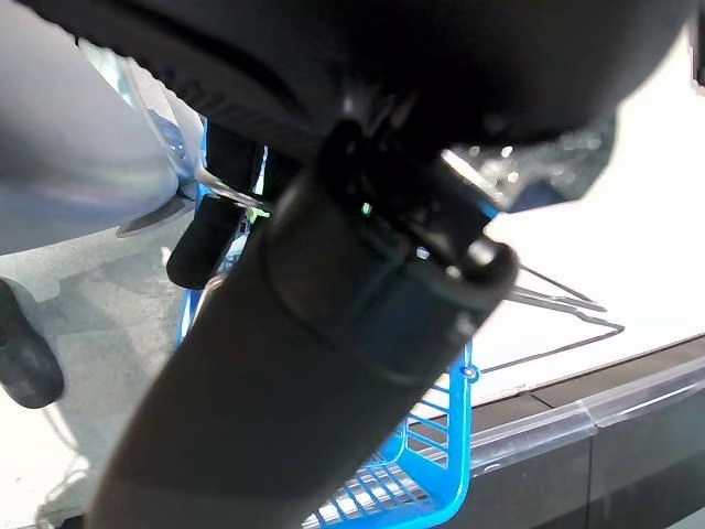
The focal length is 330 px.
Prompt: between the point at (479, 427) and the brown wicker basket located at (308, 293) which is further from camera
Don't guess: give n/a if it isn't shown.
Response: n/a

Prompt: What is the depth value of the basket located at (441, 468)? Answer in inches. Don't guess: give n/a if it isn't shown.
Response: 11.5 in.

